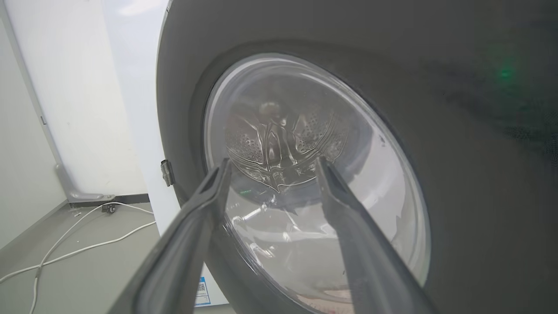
Comparing the spot at [159, 156] with the spot at [116, 213], the object at greater depth is the spot at [116, 213].
The spot at [89, 264] appears at a camera distance of 73.4 cm.
From where the picture was taken, the spot at [61, 99] is about 86.5 cm away.
The photo places the spot at [96, 49] at a depth of 81.5 cm.
In this image, the depth of the spot at [134, 191] is roughly 105.6 cm.
Along the camera's viewing axis, the spot at [133, 171] is 101.8 cm out.
The estimated distance from the spot at [61, 99] to the spot at [96, 49] is 27.3 cm.
